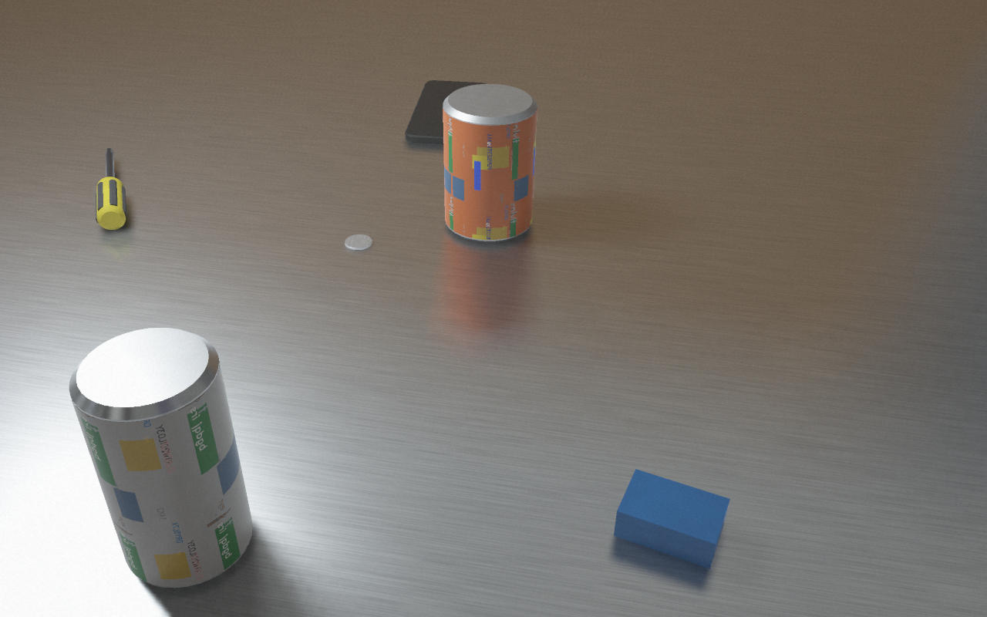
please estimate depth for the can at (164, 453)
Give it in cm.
40.8
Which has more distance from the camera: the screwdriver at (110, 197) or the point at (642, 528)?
screwdriver at (110, 197)
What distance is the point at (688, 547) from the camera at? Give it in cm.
47.7
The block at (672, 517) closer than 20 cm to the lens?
nope
